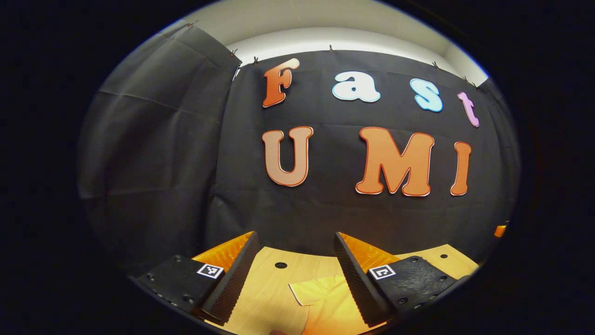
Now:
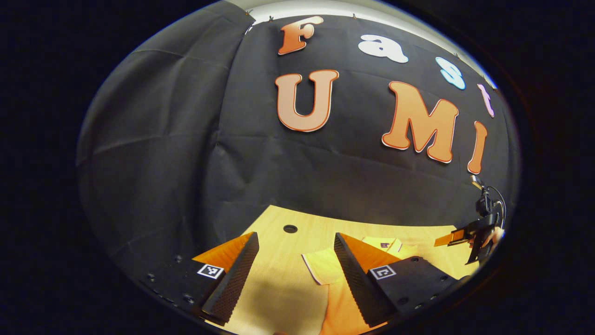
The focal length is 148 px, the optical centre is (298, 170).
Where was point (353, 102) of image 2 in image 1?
[328, 156]
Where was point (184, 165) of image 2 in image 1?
[189, 213]
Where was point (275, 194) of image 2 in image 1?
[269, 238]
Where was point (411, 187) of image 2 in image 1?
[391, 223]
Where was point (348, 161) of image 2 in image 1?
[328, 209]
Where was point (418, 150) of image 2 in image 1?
[392, 191]
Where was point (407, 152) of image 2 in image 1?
[382, 195]
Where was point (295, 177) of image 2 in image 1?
[285, 224]
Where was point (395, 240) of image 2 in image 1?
hidden
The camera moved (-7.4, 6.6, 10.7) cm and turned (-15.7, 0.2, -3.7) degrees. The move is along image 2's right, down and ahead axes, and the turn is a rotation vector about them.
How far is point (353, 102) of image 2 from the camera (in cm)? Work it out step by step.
In image 1: (328, 156)
Lens distortion: too large to triangulate
Depth by eye ~ 48.3 cm
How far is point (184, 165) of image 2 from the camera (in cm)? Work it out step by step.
In image 1: (189, 213)
Lens distortion: too large to triangulate
Depth by eye ~ 46.9 cm
